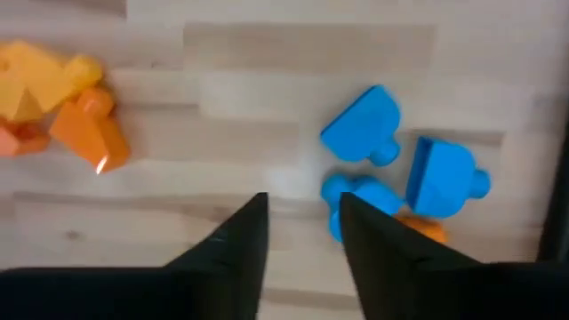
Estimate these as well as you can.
1. Find which of pixel (407,233) and the blue blocks located at (361,124) lies farther from the camera.
A: pixel (407,233)
B: the blue blocks located at (361,124)
B: the blue blocks located at (361,124)
2. Depth of pixel (383,132) from the viewer?
A: 931 millimetres
B: 1856 millimetres
C: 234 millimetres
D: 467 millimetres
C: 234 millimetres
3. Which of these is closer to the viewer: pixel (120,249) or pixel (65,61)?
A: pixel (120,249)
B: pixel (65,61)
B: pixel (65,61)
4. I'm wondering how far the blue blocks located at (361,124) is from pixel (262,69).
A: 168 millimetres
B: 103 millimetres
B: 103 millimetres
5. depth of pixel (262,69)
A: 524 millimetres
B: 1035 millimetres
C: 134 millimetres
D: 265 millimetres
D: 265 millimetres
6. Estimate depth: pixel (132,17).
A: 504 millimetres
B: 268 millimetres
B: 268 millimetres
7. Is pixel (39,119) more distant from the camera than 200 millimetres?
A: Yes
B: No
A: Yes
8. If you measured straight from pixel (120,249) to pixel (132,17) with a ruler, what would you get?
A: 243 millimetres
B: 162 millimetres
A: 243 millimetres
